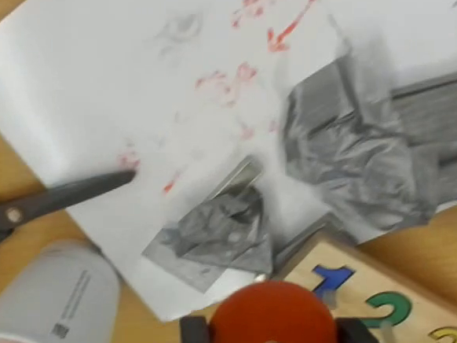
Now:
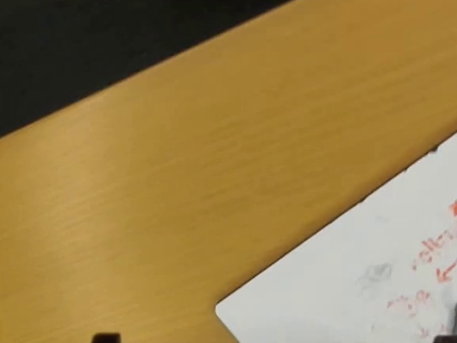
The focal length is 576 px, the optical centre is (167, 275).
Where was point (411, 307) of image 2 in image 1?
[229, 89]
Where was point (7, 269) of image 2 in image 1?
out of view
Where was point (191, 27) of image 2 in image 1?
out of view
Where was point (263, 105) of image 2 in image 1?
out of view
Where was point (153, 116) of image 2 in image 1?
out of view
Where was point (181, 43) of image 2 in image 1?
out of view
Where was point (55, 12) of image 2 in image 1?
out of view
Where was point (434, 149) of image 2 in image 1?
out of view
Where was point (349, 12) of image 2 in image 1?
out of view
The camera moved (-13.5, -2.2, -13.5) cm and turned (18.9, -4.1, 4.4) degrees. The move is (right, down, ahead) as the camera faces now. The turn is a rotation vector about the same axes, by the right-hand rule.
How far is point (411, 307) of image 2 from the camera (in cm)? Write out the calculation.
Same point in image 1: (229, 89)
Lens distortion: small
Corrected for the turn = (229, 89) rotated by (-18.9, 4.1, -4.4) degrees = (260, 279)
Shift in x = 260 − 411 = -151 px
Pixels from centre = 260 − 167 = 93 px
Depth = (focal length × move right − pixels from centre × move ahead) / shift = (576 × (-13.5) − 93 × (-13.5)) / (-151) = (-7776 − (-1255.5)) / (-151) = -6520.5 / (-151) = 43.2 cm
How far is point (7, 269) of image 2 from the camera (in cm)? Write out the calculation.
Same point in image 1: out of view, so can't triangulate
Estimated depth ≈ 50.6 cm
